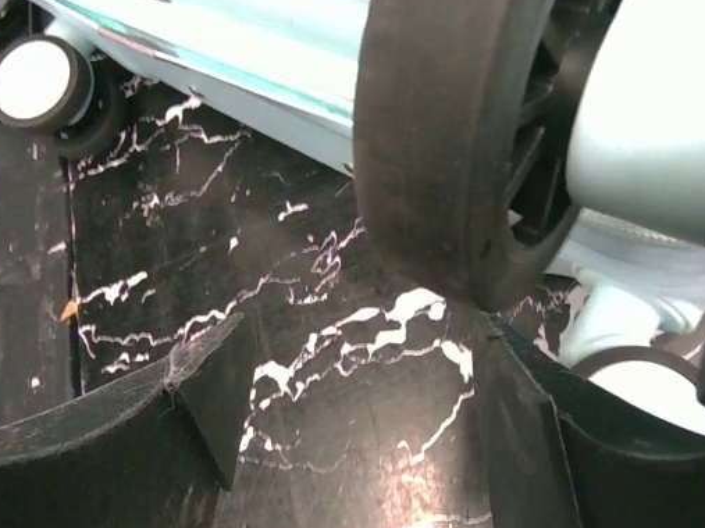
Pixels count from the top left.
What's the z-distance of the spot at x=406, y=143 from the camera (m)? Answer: 0.073
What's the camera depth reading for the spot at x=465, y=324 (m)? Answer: 0.256
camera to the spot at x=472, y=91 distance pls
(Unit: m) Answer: 0.065
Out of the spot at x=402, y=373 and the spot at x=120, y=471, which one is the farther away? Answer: spot at x=402, y=373
